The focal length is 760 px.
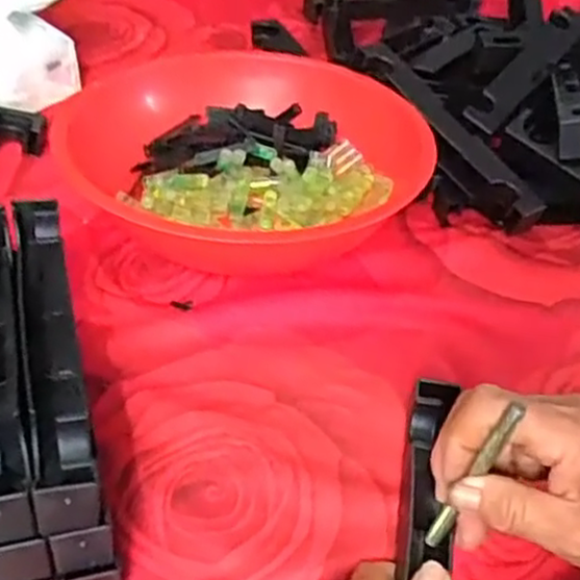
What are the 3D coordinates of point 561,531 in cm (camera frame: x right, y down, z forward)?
(11.1, 9.9, 30.1)

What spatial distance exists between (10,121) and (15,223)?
0.25m

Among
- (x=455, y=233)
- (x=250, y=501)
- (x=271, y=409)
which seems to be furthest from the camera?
(x=455, y=233)

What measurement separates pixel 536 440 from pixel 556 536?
0.04 meters

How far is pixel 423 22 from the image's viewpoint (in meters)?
0.87

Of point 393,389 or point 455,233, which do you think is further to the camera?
point 455,233

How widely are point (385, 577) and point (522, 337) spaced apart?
200 millimetres

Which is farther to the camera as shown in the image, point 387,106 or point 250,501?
point 387,106

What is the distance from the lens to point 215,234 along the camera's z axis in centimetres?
43.4

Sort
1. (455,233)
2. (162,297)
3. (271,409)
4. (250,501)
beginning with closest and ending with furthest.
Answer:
1. (250,501)
2. (271,409)
3. (162,297)
4. (455,233)

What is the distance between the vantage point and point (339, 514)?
1.259 feet

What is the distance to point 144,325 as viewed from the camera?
0.48 meters

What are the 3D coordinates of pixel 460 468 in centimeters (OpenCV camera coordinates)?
(7.4, 7.7, 32.3)

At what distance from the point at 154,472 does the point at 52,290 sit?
11.2 centimetres

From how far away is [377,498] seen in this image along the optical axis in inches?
15.42

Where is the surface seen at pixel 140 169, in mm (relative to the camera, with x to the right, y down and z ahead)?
(-112, -90, 587)

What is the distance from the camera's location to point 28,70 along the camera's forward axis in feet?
2.19

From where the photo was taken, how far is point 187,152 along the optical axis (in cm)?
61.3

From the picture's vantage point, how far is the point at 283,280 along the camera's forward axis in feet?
1.67

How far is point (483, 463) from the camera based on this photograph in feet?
1.05

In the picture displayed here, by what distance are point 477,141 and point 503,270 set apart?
0.11 m

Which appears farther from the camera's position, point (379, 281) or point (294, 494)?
point (379, 281)

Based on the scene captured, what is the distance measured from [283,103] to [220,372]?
10.37 inches
